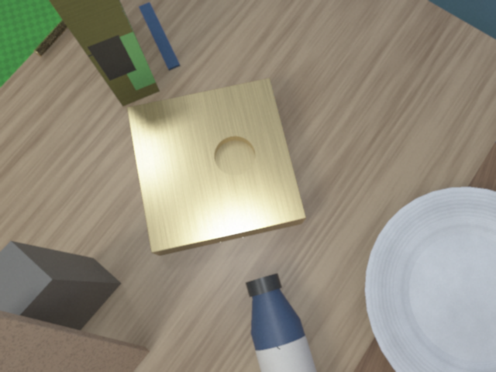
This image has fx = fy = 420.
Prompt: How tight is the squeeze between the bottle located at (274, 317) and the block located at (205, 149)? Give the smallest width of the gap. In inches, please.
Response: 1.6 inches.

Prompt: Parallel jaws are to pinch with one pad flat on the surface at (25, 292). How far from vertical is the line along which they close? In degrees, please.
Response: 0°.

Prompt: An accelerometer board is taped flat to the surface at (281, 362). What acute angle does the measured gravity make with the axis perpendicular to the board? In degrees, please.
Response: 10°.

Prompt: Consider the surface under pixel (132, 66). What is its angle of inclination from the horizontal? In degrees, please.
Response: 90°.

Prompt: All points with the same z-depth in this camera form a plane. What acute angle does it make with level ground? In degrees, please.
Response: 14°.

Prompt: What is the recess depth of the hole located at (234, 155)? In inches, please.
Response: 0.5 inches.

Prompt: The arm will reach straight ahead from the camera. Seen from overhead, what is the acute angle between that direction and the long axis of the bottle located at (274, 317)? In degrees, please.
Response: 15°.

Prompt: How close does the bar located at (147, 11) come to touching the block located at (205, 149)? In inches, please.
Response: 1.9 inches.

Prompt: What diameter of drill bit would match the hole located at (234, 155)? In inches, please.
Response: 1.5 inches.

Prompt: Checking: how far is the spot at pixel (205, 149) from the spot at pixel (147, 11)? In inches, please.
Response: 7.3 inches.

